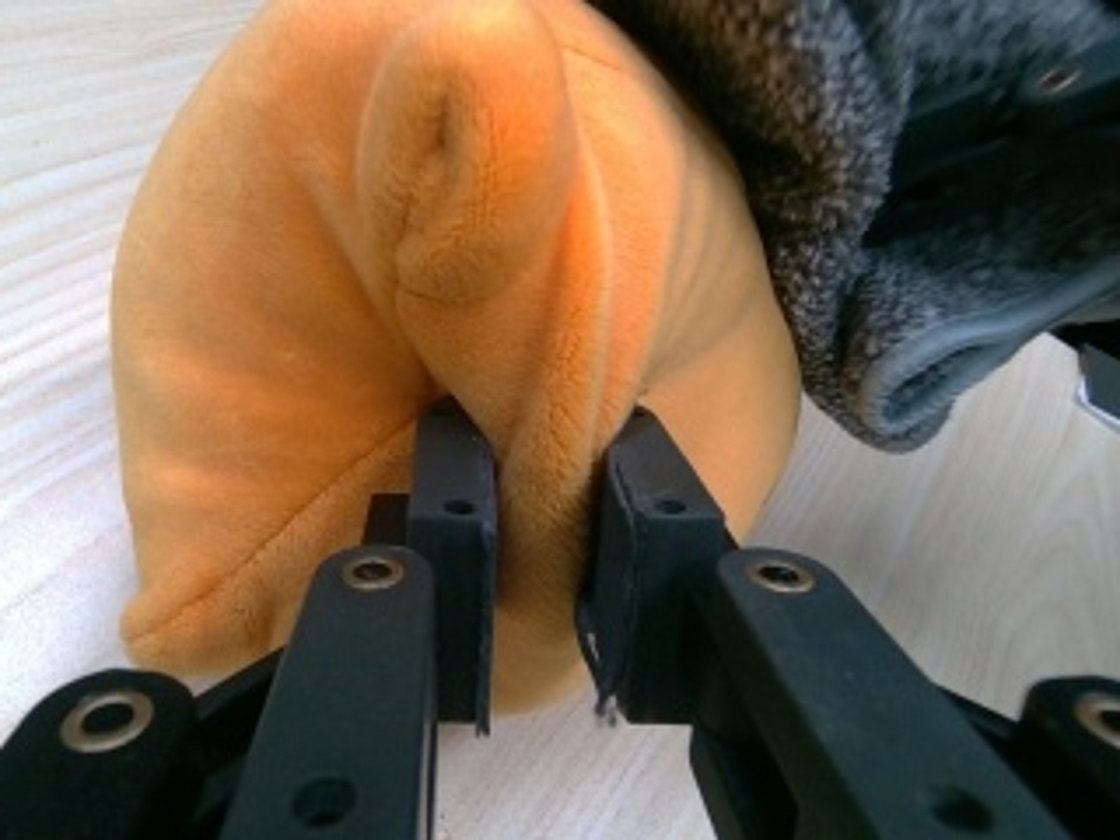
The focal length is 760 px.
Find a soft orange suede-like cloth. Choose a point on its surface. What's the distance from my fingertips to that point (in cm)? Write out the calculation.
Where the fingertips would meet: at (530, 470), depth ≈ 11.4 cm
Soft orange suede-like cloth: at (442, 215), depth ≈ 7.7 cm
Forward = object depth − fingertip depth = 7.7 − 11.4 = -3.7 cm
Right of the fingertips ≈ -1.2 cm
Down from the fingertips ≈ -2.8 cm
Straight-line distance = √(forward² + right² + down²) = √((-3.7)² + (-1.2)² + (-2.8)²) = 4.8 cm
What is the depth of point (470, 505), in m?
0.08
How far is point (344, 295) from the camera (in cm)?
9.1
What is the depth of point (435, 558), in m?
0.08
